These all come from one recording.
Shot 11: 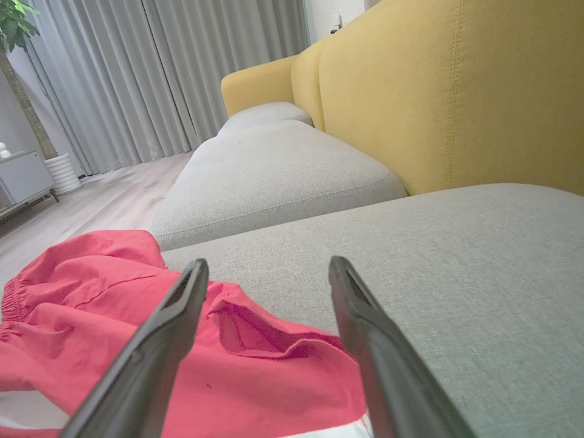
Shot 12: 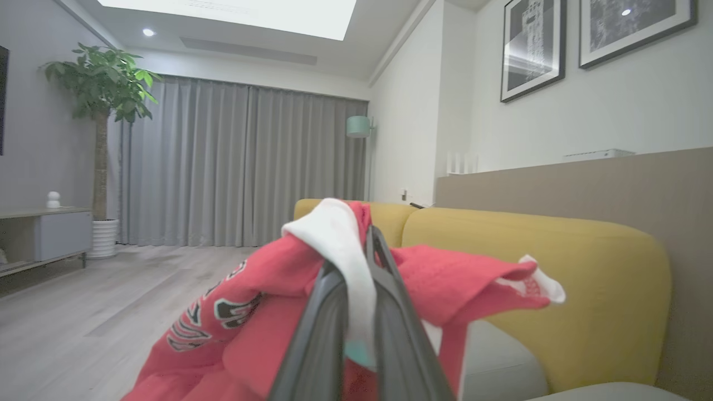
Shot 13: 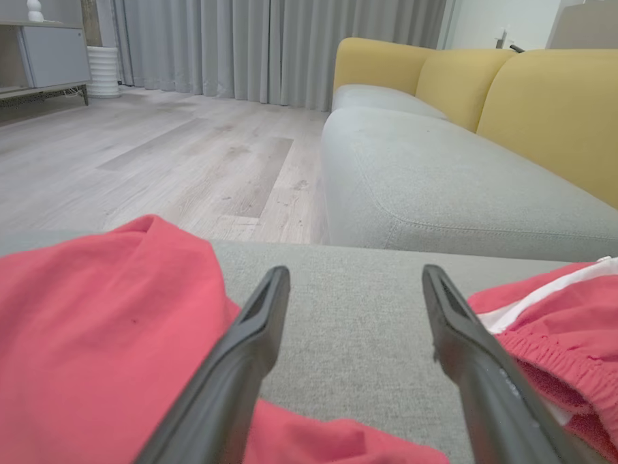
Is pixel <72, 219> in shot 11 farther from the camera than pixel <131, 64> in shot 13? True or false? False.
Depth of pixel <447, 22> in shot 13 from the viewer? 285.3 cm.
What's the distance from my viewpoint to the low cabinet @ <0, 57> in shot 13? 195.5 cm.
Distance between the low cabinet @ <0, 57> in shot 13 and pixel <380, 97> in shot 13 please 206.8 cm.
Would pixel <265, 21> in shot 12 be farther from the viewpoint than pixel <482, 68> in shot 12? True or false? True.
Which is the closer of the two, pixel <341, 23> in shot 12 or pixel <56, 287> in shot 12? Pixel <56, 287> in shot 12.
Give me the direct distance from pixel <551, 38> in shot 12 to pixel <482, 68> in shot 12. 57.3 cm.
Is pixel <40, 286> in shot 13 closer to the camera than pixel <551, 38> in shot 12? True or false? True.
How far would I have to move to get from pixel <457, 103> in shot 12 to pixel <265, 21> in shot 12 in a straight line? 197.9 cm.
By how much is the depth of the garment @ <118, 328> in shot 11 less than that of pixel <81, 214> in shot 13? 92.8 cm.
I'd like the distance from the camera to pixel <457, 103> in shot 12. 194.1 cm.
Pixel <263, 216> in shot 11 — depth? 58.2 cm.
